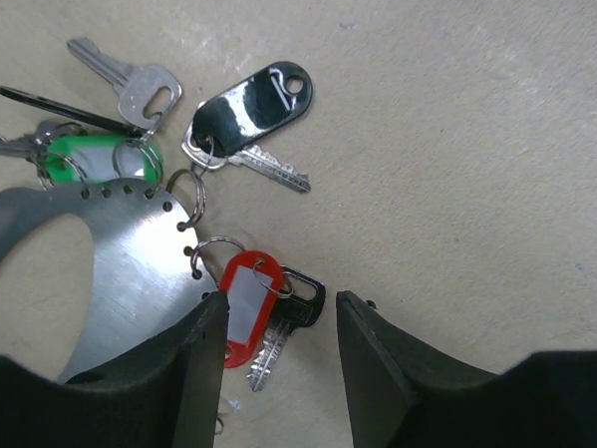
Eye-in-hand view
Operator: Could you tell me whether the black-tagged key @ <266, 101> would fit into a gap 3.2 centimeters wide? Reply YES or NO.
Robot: YES
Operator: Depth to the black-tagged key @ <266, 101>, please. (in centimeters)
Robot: Estimated at 16.1 centimeters.
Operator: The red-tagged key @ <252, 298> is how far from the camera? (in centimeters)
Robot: Approximately 16.7 centimeters.
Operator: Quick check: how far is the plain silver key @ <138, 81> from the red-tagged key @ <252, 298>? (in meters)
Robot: Estimated: 0.097 meters.
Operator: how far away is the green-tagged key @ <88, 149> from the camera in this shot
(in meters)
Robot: Roughly 0.173 meters.
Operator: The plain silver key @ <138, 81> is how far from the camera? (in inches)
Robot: I'd estimate 6.7 inches.
